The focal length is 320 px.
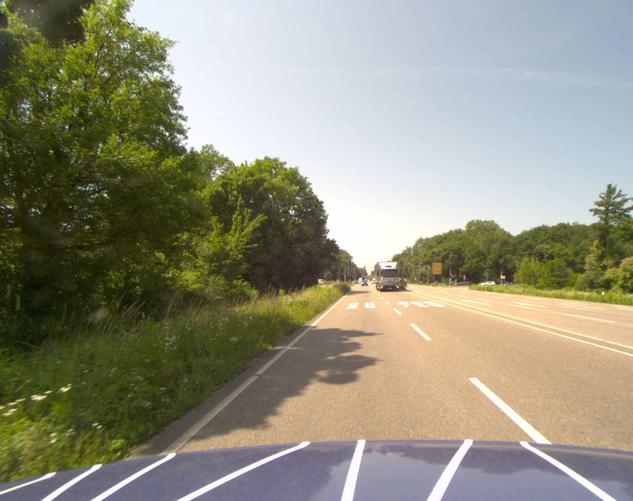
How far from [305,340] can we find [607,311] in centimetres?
1969

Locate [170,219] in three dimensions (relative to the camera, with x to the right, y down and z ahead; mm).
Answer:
(-5855, -1182, 14254)

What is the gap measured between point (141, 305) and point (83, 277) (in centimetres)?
363

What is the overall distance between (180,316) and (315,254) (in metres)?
20.8

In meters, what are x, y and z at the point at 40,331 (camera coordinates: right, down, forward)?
(-8.92, 2.73, 11.63)

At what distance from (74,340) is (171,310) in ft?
17.3

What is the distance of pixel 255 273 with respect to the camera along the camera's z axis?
2983 centimetres

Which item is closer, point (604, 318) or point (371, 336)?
point (371, 336)

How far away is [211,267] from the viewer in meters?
23.7

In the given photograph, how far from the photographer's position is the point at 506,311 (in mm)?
15244

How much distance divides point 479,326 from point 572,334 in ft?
8.58

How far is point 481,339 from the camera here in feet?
25.3

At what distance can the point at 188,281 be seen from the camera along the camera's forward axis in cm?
2227

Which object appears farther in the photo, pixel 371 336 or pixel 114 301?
pixel 114 301

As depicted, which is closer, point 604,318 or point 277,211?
point 604,318

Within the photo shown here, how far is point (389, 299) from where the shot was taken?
25.3 meters

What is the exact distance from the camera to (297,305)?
14.3 m

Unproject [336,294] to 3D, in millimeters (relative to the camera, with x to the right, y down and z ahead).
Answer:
(1883, 3813, 27395)

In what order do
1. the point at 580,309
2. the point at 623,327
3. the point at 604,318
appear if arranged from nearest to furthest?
the point at 623,327, the point at 604,318, the point at 580,309

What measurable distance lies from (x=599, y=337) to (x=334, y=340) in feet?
25.3

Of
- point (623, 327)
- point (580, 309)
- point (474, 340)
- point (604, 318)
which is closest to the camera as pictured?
point (474, 340)

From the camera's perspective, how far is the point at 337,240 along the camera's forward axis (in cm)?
4271

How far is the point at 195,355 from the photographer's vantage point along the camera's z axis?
18.7 ft
